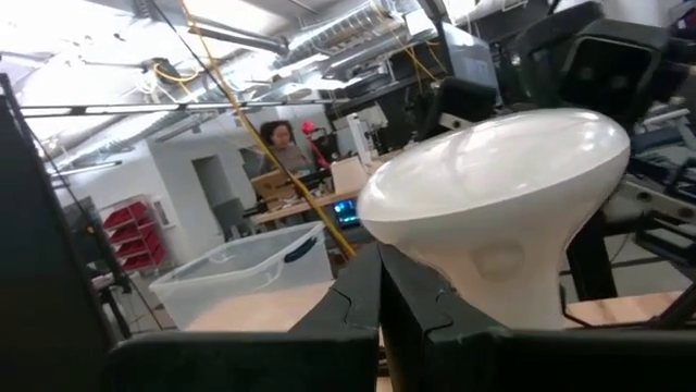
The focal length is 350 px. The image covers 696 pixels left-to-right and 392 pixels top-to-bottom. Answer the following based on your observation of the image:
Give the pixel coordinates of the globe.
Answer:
[457, 267]

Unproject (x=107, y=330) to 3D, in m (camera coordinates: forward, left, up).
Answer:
(0.966, 0.677, -0.362)

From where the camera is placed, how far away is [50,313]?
864 mm

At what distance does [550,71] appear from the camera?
23.9 cm

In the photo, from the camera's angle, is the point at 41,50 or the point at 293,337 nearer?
the point at 293,337

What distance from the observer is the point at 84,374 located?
91.8 centimetres

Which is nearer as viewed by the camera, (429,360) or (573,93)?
(429,360)

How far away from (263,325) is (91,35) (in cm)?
293.9

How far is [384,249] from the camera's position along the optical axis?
0.099 m

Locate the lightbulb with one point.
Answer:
(499, 196)

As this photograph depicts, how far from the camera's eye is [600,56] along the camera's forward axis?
0.662 ft

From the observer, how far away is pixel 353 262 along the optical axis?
89 mm

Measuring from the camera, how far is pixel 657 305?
0.649m

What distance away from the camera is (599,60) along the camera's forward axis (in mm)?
203

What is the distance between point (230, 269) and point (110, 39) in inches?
103.86

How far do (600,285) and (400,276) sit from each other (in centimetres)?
117.6

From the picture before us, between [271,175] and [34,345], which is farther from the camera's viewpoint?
[271,175]

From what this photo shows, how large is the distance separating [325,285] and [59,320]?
677 mm

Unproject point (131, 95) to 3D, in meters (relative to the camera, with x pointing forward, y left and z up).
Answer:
(3.675, 2.319, 1.100)
